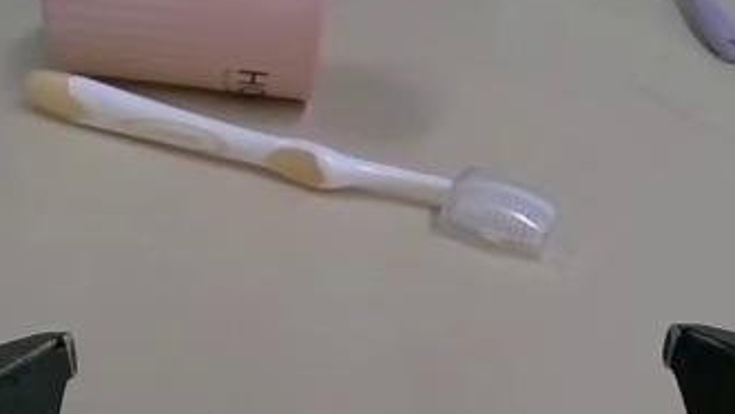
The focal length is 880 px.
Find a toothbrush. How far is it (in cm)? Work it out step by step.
Location: (479, 207)
Opposite edges: (32, 73), (550, 227)
Size in the image = √((550 - 32)² + (227 - 73)²) = 540 px
Actual size ≈ 18.1 cm
Depth = focal length × actual size / size in the image = 880 × 18.1 / 540 = 29.5 cm
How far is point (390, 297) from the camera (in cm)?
24.4
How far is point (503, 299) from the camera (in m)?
0.25
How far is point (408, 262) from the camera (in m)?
0.26
